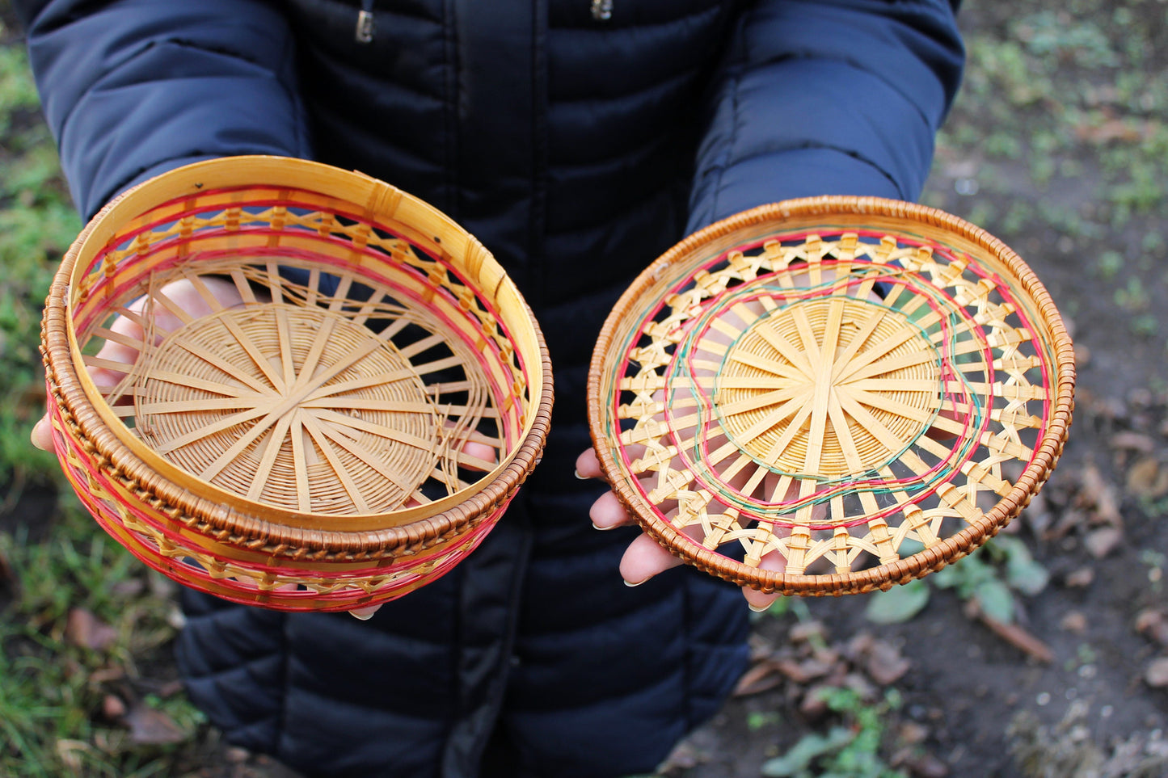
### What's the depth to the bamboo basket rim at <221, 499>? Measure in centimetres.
Depth: 49.7 centimetres.

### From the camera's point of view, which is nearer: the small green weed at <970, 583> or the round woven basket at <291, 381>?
The round woven basket is closer.

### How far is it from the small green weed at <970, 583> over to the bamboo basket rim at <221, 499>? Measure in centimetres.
Around 64.0 centimetres, point to point.

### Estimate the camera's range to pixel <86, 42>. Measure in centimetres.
61.7 centimetres, roughly.

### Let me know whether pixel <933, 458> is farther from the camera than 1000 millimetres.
No

